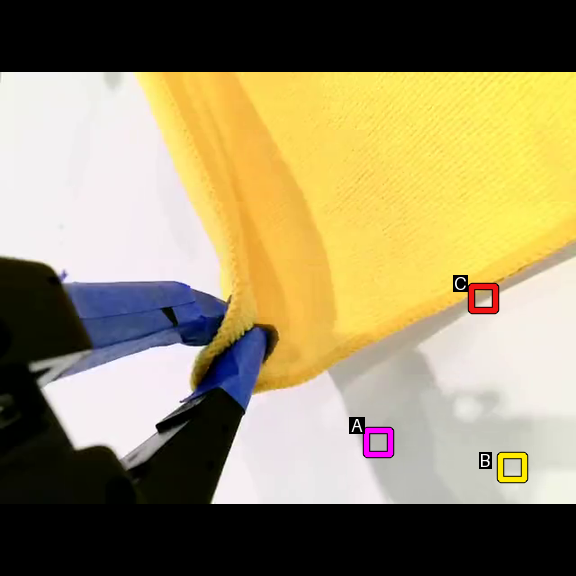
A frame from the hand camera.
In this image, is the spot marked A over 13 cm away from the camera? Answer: Yes
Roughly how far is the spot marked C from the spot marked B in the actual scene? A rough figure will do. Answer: Roughly 7 cm
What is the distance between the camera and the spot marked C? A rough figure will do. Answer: Roughly 15 cm
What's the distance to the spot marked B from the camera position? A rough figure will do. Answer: Roughly 16 cm
